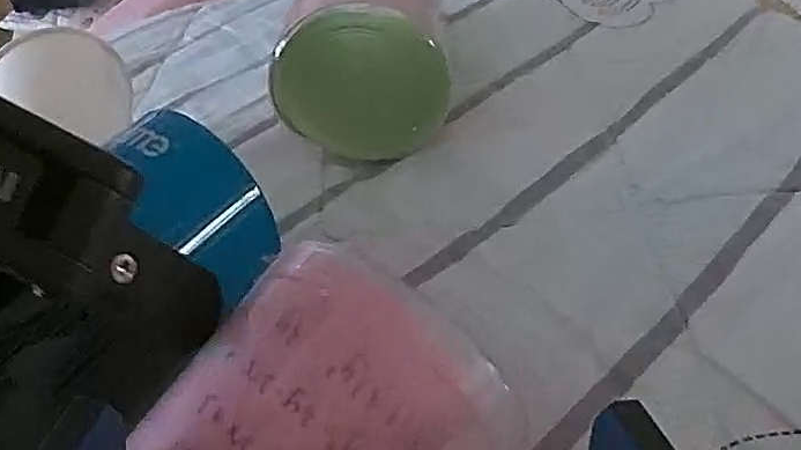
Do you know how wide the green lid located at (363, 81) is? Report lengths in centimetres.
I'd put it at 6.3 centimetres.
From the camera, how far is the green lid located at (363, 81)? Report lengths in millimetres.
Looks like 247 millimetres.
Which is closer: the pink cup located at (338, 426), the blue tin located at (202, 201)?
the pink cup
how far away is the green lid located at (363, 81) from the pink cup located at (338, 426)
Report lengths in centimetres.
Straight line: 15.7 centimetres.
